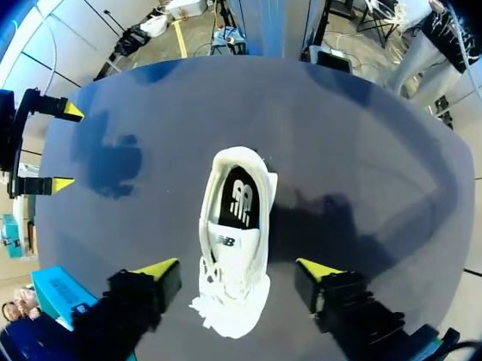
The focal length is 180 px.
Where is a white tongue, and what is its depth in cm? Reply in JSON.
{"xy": [233, 244], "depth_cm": 18.3}
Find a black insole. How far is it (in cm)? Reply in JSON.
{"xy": [238, 213], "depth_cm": 24.7}
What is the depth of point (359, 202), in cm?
25.8
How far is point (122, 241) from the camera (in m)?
0.315
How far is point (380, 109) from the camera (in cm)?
25.8
